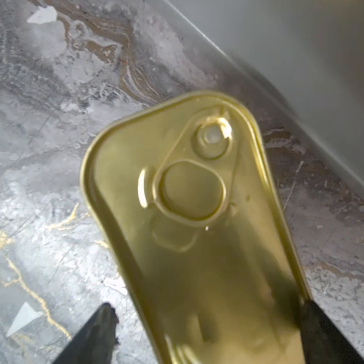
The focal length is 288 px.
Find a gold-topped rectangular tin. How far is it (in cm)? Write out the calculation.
Pixel: (197, 249)
Edge pixels: (129, 290), (287, 229)
Size in pixels = √((287 - 129)² + (290 - 229)²) = 169 px
Real size ≈ 5.3 cm
Depth = focal length · real size / size in pixels = 288 · 5.3 / 169 = 9.0 cm
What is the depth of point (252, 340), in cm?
9.2
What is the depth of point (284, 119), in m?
0.137
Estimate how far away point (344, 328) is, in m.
0.151
